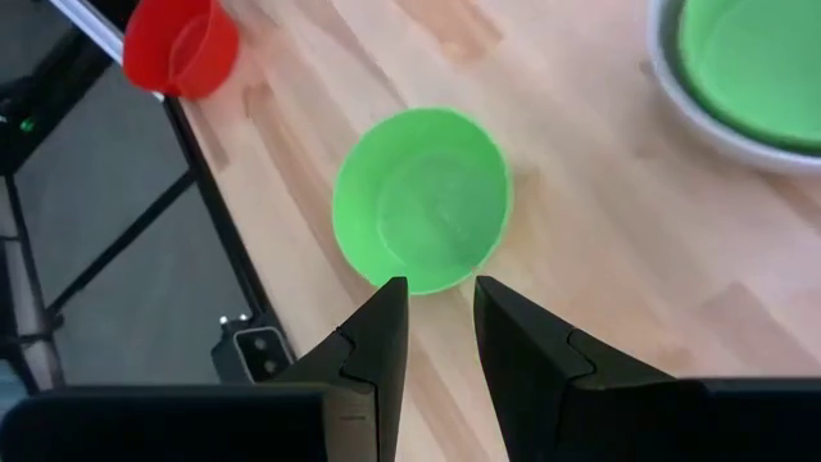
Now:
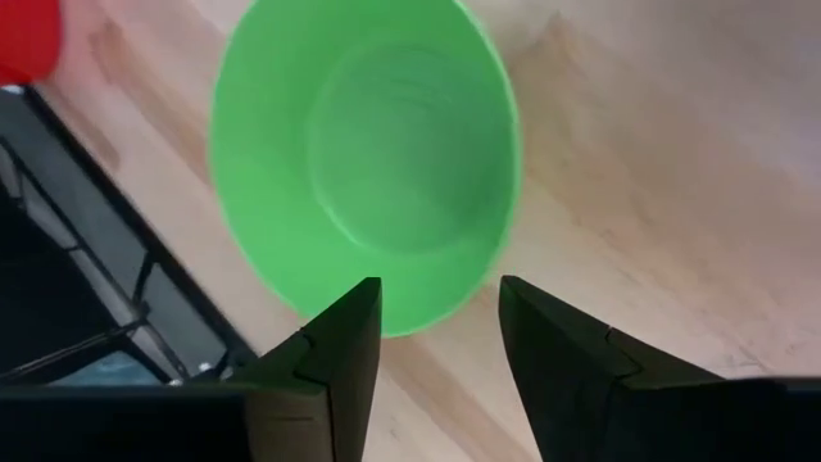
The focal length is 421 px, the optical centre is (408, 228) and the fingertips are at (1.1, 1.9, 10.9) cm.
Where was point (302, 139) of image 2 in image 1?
[380, 190]
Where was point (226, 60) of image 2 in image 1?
[356, 149]
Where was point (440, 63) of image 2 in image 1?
[471, 175]
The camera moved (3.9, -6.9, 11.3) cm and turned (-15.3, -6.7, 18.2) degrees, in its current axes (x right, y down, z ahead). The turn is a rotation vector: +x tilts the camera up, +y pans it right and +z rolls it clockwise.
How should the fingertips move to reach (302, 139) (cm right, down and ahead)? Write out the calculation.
Match in image 1: (380, 190)
Lens distortion: small
Corrected for the turn = (380, 190) rotated by (15.3, 6.7, -18.2) degrees = (399, 77)
Parallax in x = 399 - 302 = 97 px
Pixels from centre = 399 - 408 = -9 px
Depth = (focal length · move right - pixels from centre · move ahead) / parallax = (421 · 3.9 - (-9) · 11.3) / 97 = (1641.9 - (-101.7)) / 97 = 1743.6 / 97 = 18.0 cm
Right of the camera = (x - centre x) · depth / focal length = (302 - 408) · 18.0 / 421 = -4.5 cm
Down from the camera = (y - centre y) · depth / focal length = (139 - 228) · 18.0 / 421 = -3.8 cm
Offset = (right, down, depth) - fingertips = (-4.5, -3.8, 18.0) - (1.1, 1.9, 10.9) = (-5.6, -5.7, 7.1) cm
If I closed now, would that point be between the fingertips? no
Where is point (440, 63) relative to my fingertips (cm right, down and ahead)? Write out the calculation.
Match in image 1: (471, 175)
Lens distortion: small
Corrected for the turn = (471, 175) rotated by (15.3, 6.7, -18.2) degrees = (488, 25)
Parallax in x = 488 - 440 = 48 px
Pixels from centre = 488 - 408 = 80 px
Depth = (focal length · move right - pixels from centre · move ahead) / parallax = (421 · 3.9 - 80 · 11.3) / 48 = (1641.9 - 904) / 48 = 737.9 / 48 = 15.4 cm
Right of the camera = (x - centre x) · depth / focal length = (440 - 408) · 15.4 / 421 = 1.2 cm
Down from the camera = (y - centre y) · depth / focal length = (63 - 228) · 15.4 / 421 = -6.0 cm
Offset = (right, down, depth) - fingertips = (1.2, -6.0, 15.4) - (1.1, 1.9, 10.9) = (0.1, -7.9, 4.5) cm
If I closed now, would that point be between the fingertips? no
